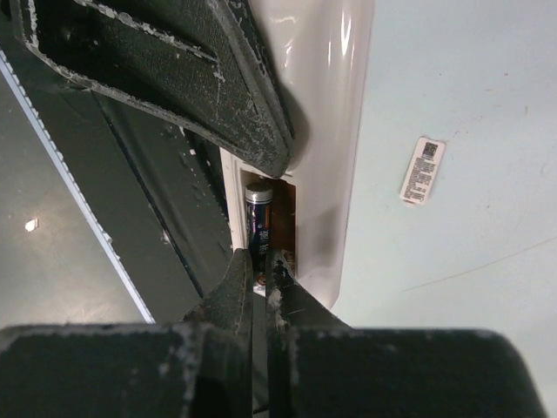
Query: camera to the surface at (164, 52) distance pls
Use mm. Digits only.
Result: 100
Query: Need depth of the surface at (383, 239) from the camera. Use mm. Digits only.
Result: 354
Query: The surface at (482, 216) vs the surface at (90, 47): is the first one nearer the camera? (yes/no)
Result: No.
Query: How far is the surface at (69, 158) from where the picture was taken? Use mm. Digits only.
Result: 341
